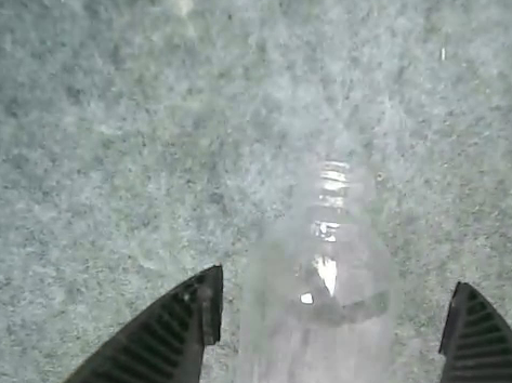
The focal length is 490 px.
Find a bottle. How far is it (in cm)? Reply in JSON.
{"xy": [318, 293], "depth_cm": 16.5}
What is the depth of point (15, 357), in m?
0.17
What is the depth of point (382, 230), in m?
0.16
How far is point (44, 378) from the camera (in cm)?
16.9
